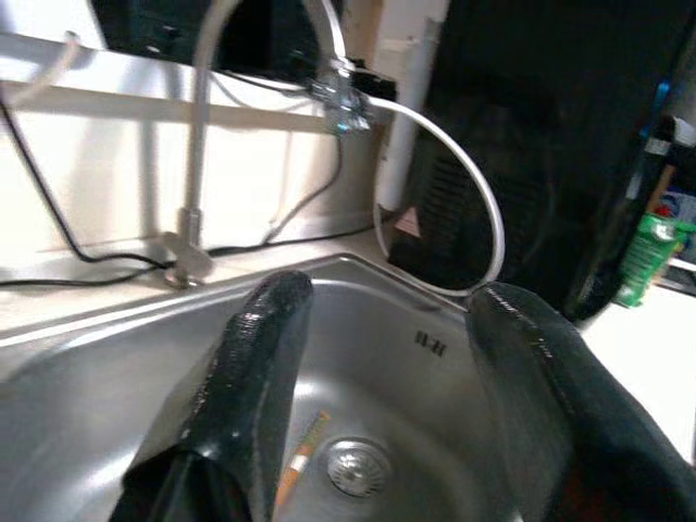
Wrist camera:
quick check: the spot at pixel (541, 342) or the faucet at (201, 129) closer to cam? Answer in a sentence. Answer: When the spot at pixel (541, 342) and the faucet at (201, 129) are compared by distance to the camera, the closer is the spot at pixel (541, 342).
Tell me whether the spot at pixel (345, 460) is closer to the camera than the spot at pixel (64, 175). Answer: No
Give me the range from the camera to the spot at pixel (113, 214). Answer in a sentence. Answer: The spot at pixel (113, 214) has a depth from the camera of 19.6 inches.
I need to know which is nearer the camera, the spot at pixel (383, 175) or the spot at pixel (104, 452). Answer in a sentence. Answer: Of the spot at pixel (383, 175) and the spot at pixel (104, 452), nearest the camera position is the spot at pixel (104, 452).
